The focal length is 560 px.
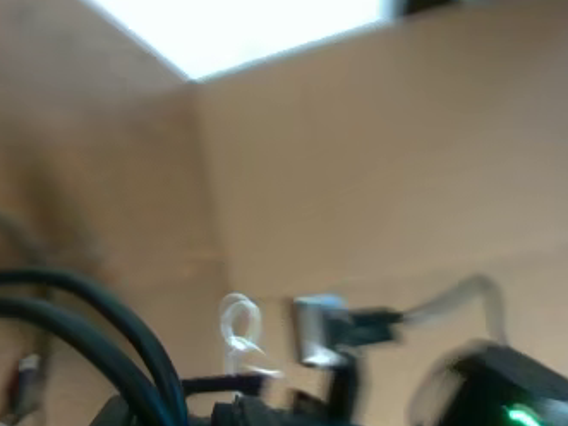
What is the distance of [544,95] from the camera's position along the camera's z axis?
0.930 m

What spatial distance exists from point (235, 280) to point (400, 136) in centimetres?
37.0

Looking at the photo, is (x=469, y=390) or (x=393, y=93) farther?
(x=393, y=93)

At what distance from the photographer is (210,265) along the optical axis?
912mm

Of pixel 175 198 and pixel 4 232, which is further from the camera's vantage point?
pixel 175 198

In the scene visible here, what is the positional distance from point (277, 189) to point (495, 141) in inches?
13.78

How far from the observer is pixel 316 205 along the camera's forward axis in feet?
3.219

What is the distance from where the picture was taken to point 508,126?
36.92 inches

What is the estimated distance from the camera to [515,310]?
36.56 inches

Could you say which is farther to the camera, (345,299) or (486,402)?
(345,299)

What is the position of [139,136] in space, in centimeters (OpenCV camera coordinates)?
(-19.5, -10.3, 73.3)

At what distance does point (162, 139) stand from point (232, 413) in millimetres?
768

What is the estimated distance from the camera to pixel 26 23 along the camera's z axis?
0.511 metres

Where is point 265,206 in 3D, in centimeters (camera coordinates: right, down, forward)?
(-3.7, -1.0, 99.6)

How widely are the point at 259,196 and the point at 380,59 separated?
0.303m

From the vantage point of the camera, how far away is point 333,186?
0.978 metres

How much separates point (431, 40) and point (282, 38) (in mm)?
239

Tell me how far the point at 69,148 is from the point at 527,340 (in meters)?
0.748

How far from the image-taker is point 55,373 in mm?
434

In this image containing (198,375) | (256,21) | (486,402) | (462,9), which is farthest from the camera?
(462,9)

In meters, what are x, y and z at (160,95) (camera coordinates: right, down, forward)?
(-0.195, -0.185, 0.862)

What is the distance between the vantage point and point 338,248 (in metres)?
0.972

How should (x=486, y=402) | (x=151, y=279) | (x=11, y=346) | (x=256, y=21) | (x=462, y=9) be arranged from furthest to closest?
(x=462, y=9) → (x=256, y=21) → (x=151, y=279) → (x=11, y=346) → (x=486, y=402)
